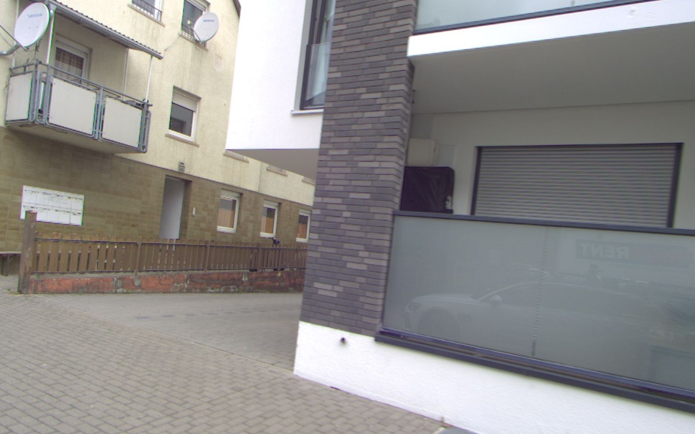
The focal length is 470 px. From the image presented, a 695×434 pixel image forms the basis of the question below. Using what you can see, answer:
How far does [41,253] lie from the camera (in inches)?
324

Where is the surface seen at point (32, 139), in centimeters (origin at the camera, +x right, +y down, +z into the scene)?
(-679, -160, 1003)

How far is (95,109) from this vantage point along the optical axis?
32.8 ft

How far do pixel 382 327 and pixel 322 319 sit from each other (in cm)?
66

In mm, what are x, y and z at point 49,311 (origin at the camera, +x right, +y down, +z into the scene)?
(-4494, 1373, 6821)

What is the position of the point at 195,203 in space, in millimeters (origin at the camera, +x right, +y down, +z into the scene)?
(-4566, -389, 13966)

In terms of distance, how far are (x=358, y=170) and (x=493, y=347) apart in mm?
2090

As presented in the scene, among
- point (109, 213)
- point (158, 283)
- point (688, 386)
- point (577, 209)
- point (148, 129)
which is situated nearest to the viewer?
point (688, 386)

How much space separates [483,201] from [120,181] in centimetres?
945

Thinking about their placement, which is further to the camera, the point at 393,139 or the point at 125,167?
the point at 125,167

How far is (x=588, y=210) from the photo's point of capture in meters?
5.52

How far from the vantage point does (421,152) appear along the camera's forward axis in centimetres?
605

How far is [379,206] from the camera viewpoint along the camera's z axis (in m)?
4.67

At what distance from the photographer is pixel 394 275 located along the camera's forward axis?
4621mm

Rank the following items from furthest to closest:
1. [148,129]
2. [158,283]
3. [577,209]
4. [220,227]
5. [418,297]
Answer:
[220,227] > [148,129] > [158,283] > [577,209] > [418,297]

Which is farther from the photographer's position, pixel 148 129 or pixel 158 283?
pixel 148 129

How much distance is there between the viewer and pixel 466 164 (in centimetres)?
611

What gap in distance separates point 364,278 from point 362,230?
466mm

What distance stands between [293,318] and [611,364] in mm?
6130

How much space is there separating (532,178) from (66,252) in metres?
8.08

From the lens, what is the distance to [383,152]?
4725 mm

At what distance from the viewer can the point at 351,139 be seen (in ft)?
16.2

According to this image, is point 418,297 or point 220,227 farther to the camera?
point 220,227
